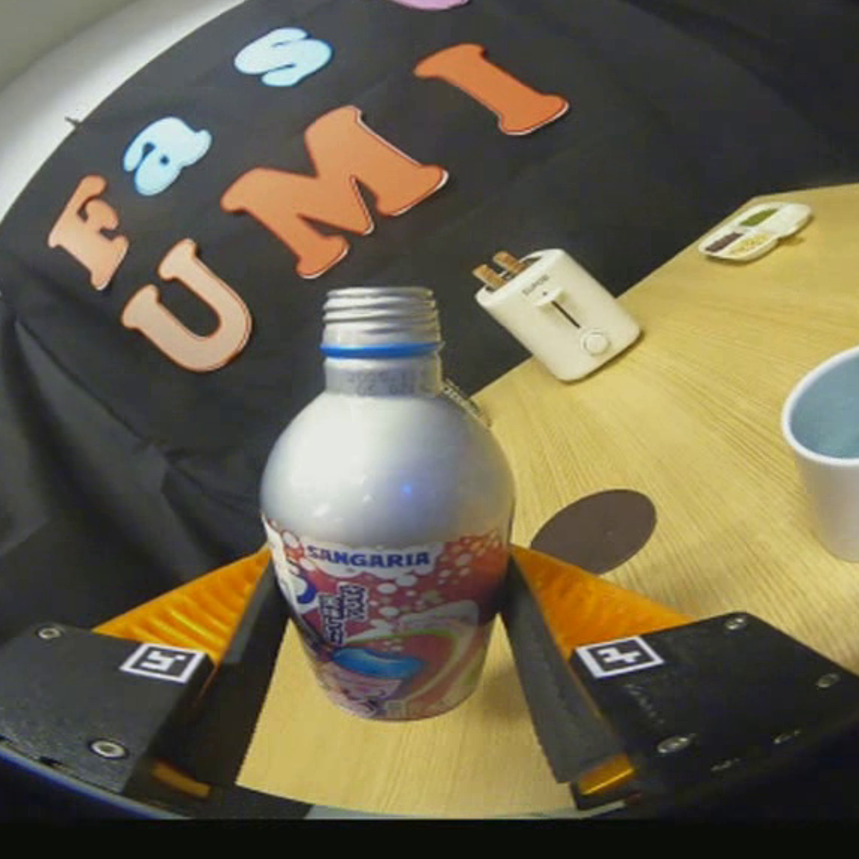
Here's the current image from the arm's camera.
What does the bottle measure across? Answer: 58 millimeters
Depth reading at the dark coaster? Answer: 224 millimeters
